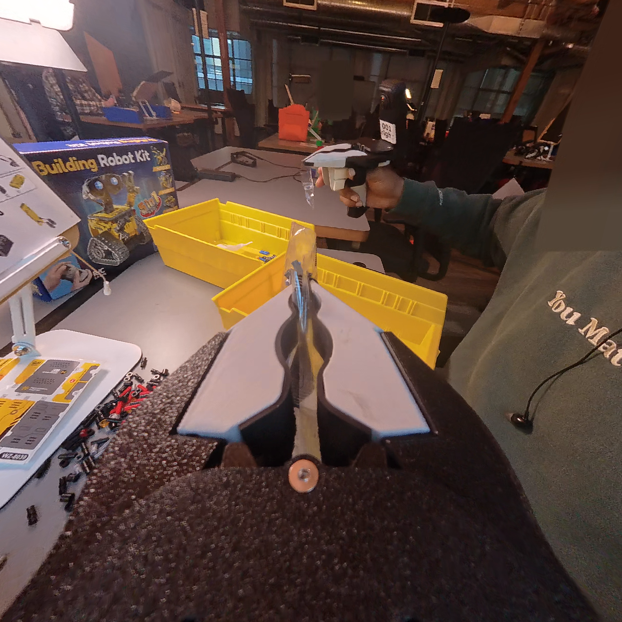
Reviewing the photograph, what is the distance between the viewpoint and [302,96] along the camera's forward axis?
4.660m

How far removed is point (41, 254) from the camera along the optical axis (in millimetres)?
268

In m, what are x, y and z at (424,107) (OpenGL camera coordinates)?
(1.741, 3.117, -4.001)

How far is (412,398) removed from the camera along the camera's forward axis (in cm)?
7.2

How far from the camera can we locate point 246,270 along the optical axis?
1.532ft

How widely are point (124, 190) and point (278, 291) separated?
361 millimetres

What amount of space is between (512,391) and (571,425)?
2.38 inches

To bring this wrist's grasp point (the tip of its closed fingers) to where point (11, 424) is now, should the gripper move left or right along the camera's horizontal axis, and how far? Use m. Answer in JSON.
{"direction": "left", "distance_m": 0.325}

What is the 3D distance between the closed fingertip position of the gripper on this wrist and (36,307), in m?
0.549

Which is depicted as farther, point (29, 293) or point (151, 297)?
point (151, 297)

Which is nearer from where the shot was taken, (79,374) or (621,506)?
(621,506)

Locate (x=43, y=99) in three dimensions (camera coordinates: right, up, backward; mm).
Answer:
(-1200, 947, -1171)

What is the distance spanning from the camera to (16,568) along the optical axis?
0.686ft

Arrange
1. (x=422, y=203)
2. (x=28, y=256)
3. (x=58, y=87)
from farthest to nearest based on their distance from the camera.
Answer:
(x=58, y=87) → (x=422, y=203) → (x=28, y=256)

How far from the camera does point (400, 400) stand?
7.2 cm

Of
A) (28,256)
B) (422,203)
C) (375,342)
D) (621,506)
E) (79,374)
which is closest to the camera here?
(375,342)

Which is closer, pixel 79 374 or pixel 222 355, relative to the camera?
pixel 222 355

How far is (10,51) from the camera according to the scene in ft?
1.386

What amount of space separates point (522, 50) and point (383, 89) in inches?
289.38

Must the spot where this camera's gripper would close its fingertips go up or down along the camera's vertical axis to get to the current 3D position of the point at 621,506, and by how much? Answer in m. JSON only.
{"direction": "down", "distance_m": 0.136}

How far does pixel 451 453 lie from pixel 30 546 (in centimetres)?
35.5

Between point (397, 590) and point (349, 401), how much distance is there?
37mm

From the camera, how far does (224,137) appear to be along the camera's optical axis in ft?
15.860

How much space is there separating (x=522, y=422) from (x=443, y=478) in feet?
0.841

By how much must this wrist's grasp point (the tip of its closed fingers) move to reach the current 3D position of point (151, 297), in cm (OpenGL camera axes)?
(-30.4, 1.1, -34.3)

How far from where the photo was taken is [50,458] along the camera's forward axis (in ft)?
0.892

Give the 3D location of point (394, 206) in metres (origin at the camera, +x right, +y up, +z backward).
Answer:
(0.160, 0.200, -0.498)
